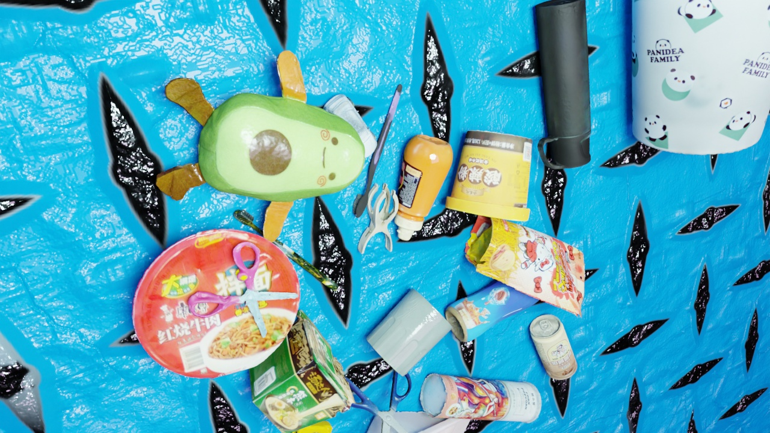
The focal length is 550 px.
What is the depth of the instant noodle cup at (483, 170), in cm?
78.3
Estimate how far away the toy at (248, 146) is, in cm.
64.1
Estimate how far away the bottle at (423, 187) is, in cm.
76.6
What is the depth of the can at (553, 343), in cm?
99.0
